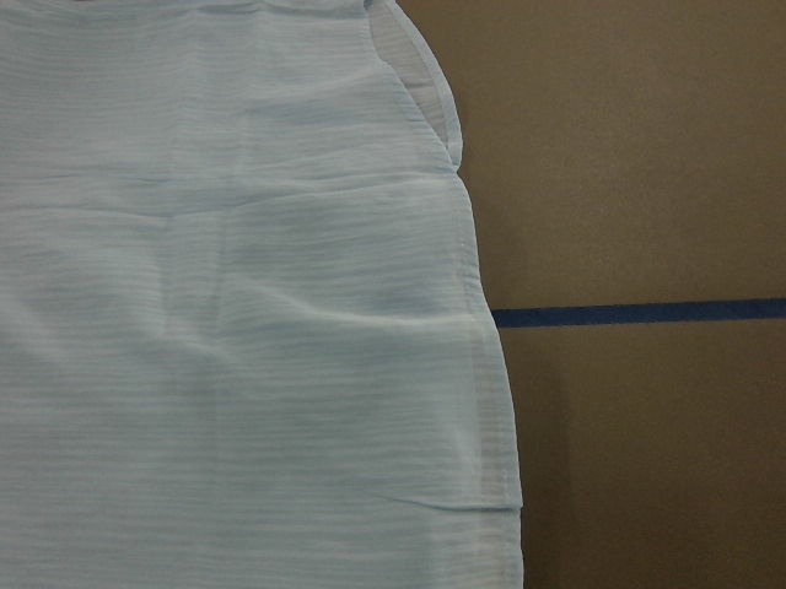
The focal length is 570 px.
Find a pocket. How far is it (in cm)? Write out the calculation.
Position in the image: (413, 74)
Opposite edges: (394, 95), (439, 67)
Size in the image = √((439 − 394)² + (95 − 67)²) = 53 px
Real size ≈ 3.4 cm
Distance = focal length × real size ÷ size in the image = 570 × 3.4 ÷ 53 = 36.6 cm
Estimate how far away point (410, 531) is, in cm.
26.2
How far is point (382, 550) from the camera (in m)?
0.261
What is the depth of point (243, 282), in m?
0.324
